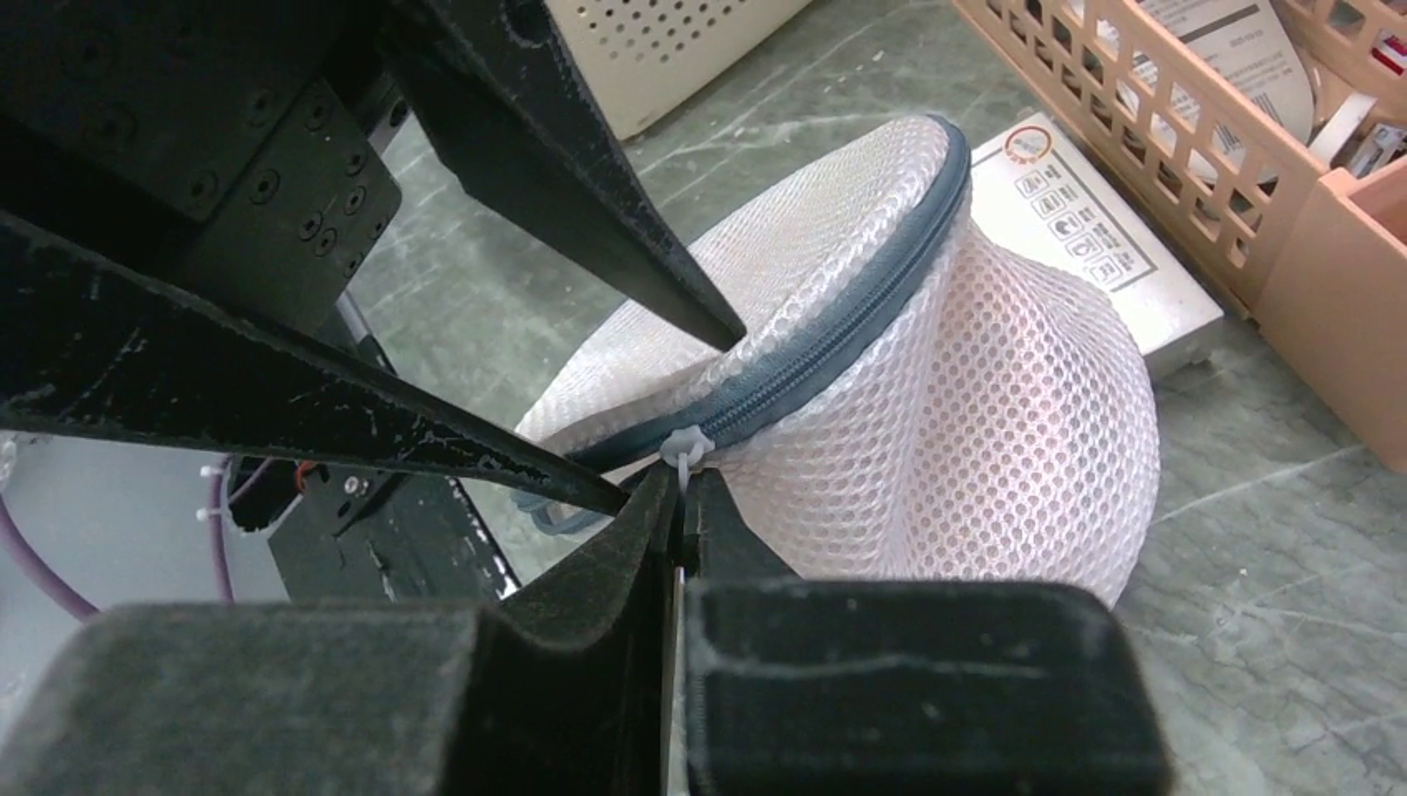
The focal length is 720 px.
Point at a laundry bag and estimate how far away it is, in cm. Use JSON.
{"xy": [921, 422], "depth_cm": 16.5}
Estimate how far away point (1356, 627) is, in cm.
22.2
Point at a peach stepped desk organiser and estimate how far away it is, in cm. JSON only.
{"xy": [1291, 241], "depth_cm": 21.3}
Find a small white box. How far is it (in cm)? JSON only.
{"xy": [1047, 208], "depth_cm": 27.4}
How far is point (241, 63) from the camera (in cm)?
9.5
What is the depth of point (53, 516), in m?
0.565
